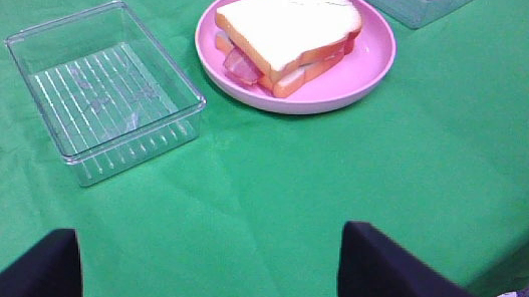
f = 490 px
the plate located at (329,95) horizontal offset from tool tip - right 5 inches
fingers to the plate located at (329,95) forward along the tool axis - 15 inches
